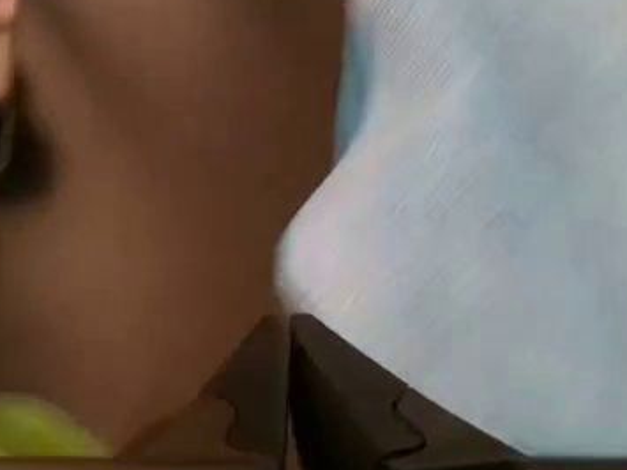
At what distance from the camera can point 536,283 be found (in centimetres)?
15.6

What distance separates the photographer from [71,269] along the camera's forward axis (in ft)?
0.761

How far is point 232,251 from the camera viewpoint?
19.9 centimetres

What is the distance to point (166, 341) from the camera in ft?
0.658

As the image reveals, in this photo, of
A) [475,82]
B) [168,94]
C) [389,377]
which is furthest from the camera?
[168,94]

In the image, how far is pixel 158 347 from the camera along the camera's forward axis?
0.201m

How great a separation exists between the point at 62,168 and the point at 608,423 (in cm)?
22.6

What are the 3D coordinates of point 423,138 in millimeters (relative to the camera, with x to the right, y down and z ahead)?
(32, -29, 180)

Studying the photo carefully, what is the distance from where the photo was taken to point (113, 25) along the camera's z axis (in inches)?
10.37

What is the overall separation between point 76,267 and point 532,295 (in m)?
0.172

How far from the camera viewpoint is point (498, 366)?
0.505 feet

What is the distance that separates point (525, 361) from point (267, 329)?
3.26 inches

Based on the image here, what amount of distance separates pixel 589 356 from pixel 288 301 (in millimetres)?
83

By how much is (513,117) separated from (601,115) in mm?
21

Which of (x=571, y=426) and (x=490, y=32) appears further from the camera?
(x=490, y=32)

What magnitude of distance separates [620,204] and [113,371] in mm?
170

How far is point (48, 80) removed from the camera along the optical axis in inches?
10.84

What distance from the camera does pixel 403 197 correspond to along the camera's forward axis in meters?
0.177

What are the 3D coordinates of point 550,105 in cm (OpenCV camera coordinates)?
(6.3, -3.5, 16.7)

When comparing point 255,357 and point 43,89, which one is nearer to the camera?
point 255,357

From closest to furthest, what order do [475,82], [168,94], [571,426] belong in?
[571,426], [475,82], [168,94]

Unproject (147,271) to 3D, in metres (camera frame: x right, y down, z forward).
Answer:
(-0.064, 0.014, 0.213)

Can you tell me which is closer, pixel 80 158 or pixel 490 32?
pixel 490 32
